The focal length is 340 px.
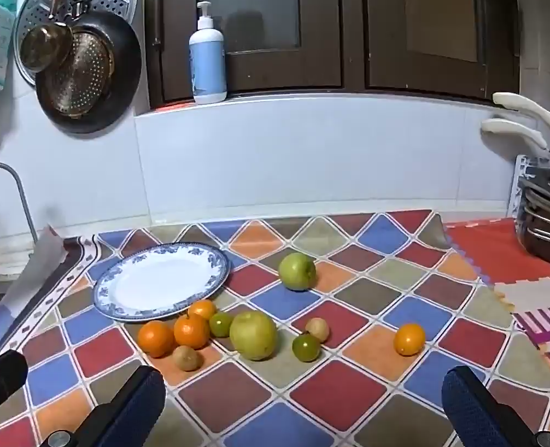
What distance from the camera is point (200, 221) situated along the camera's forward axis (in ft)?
1.967

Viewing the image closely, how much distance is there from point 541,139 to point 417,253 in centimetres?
32.3

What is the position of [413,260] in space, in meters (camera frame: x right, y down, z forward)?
(0.217, 0.055, 0.499)

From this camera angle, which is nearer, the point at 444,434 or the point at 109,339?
the point at 444,434

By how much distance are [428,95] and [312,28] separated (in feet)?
0.837

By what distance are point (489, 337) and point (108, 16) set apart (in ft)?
2.402

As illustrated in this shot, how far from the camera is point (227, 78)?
0.583 m

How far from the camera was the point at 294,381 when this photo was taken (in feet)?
0.975

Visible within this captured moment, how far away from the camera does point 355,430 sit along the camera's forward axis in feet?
0.773

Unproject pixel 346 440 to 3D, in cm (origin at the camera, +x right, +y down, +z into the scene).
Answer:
(5.6, 17.4, 22.8)

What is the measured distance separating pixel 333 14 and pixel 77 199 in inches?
23.52

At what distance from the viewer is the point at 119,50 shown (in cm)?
46.0

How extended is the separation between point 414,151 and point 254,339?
438 mm

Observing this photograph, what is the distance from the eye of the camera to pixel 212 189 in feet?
1.943

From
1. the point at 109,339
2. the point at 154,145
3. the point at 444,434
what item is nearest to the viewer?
the point at 444,434

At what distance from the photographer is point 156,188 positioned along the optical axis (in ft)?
1.935

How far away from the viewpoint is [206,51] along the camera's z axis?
50.5cm

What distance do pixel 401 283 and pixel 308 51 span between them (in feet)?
1.429

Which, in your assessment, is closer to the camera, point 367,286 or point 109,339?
point 109,339

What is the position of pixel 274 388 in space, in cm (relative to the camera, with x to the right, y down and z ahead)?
(-0.3, 15.4, 29.0)

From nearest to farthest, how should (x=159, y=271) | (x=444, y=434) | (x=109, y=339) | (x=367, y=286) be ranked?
(x=444, y=434)
(x=109, y=339)
(x=367, y=286)
(x=159, y=271)

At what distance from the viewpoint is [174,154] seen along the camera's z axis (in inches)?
22.33

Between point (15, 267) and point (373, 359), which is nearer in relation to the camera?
point (373, 359)
